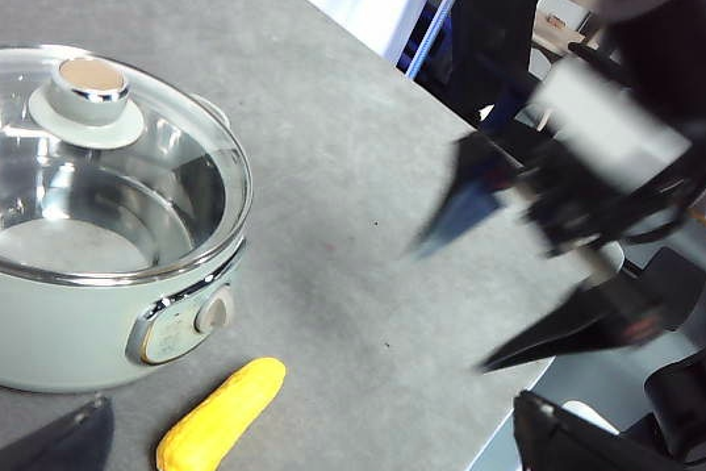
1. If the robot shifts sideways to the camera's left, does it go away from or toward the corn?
toward
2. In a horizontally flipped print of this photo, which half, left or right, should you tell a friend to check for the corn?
right
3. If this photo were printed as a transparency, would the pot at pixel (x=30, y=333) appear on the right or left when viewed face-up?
left
